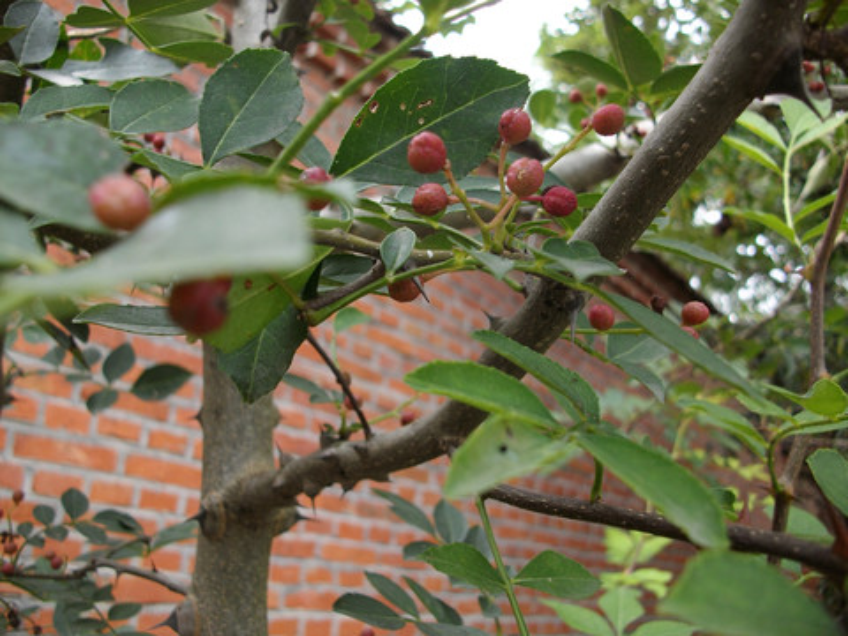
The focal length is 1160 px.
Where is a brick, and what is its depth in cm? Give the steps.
Pixel: (64, 453)
Edges: (15, 444), (115, 461)
Size in pixels = √((115 - 15)² + (461 - 444)²) = 101 px
Physical size ≈ 22.5 cm
Distance from the camera = focal length × physical size / size in pixels = 1160 × 22.5 / 101 = 258.4 cm
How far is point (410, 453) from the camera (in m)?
1.117
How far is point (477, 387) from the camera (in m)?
0.765
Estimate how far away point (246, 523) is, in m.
1.384
